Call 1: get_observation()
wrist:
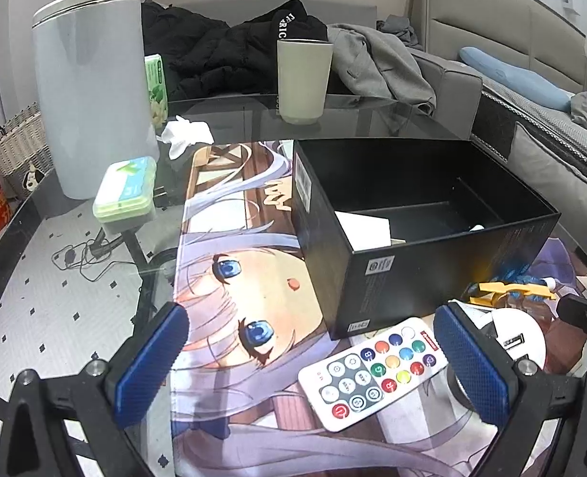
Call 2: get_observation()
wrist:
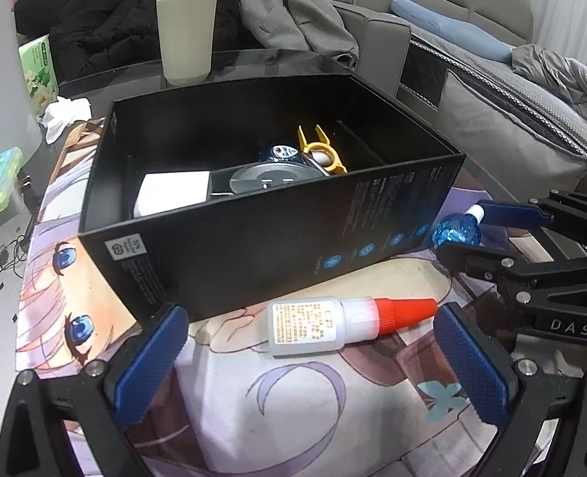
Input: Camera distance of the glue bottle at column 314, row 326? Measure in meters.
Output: In camera coordinates, the glue bottle at column 314, row 326 has a depth of 0.124 m.
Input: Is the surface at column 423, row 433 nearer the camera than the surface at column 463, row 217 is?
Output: yep
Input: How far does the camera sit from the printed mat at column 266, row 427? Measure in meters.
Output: Measured from the camera, the printed mat at column 266, row 427 is 0.108 m away.
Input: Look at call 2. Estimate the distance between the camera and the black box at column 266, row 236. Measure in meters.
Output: The black box at column 266, row 236 appears at a camera distance of 0.111 m.
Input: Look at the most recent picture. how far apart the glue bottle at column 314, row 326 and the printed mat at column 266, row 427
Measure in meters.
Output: The distance of the glue bottle at column 314, row 326 from the printed mat at column 266, row 427 is about 0.051 m.
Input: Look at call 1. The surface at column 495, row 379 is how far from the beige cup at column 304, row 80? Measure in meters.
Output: The Euclidean distance from the beige cup at column 304, row 80 to the surface at column 495, row 379 measures 0.418 m.
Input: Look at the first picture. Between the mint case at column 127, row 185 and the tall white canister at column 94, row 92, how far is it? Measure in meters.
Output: The estimated distance from the mint case at column 127, row 185 to the tall white canister at column 94, row 92 is 0.114 m.
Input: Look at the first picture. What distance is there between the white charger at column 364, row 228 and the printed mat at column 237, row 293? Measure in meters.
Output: A string stretched from the white charger at column 364, row 228 to the printed mat at column 237, row 293 would measure 0.097 m.
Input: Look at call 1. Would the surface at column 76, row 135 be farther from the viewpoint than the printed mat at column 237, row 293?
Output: yep
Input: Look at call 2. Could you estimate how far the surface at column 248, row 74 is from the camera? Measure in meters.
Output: The depth of the surface at column 248, row 74 is 0.388 m.
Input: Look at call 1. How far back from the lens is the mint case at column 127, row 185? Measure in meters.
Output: The mint case at column 127, row 185 lies at roughly 0.219 m from the camera.
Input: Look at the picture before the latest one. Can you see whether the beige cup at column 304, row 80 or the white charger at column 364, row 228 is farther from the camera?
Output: Between the beige cup at column 304, row 80 and the white charger at column 364, row 228, the greater distance from the camera belongs to the beige cup.
